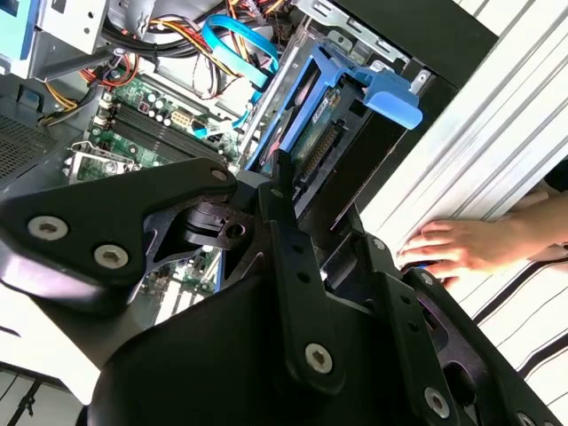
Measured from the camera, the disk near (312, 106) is 155 millimetres away.
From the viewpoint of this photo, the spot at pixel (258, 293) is 83 millimetres away.
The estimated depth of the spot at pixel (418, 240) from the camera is 483 millimetres.
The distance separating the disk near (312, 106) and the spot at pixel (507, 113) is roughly 364 millimetres.
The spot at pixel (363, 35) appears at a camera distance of 214 millimetres.
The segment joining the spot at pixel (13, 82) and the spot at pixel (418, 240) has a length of 522 millimetres.
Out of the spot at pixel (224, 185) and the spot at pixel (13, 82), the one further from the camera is the spot at pixel (13, 82).
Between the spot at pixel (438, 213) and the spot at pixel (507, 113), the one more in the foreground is the spot at pixel (507, 113).
